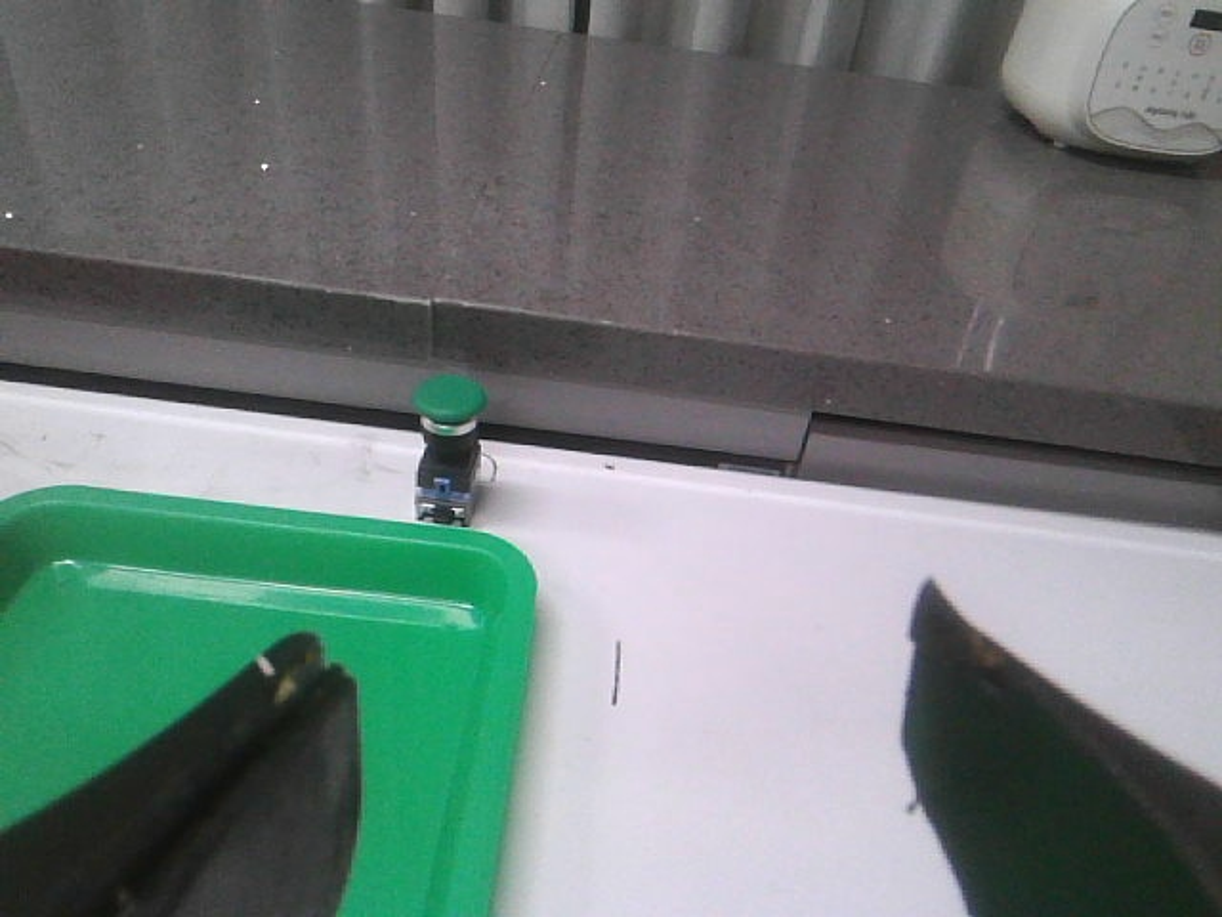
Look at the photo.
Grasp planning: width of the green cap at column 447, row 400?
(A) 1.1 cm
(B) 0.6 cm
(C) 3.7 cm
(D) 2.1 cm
C
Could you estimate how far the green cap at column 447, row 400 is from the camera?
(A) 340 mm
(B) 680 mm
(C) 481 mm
C
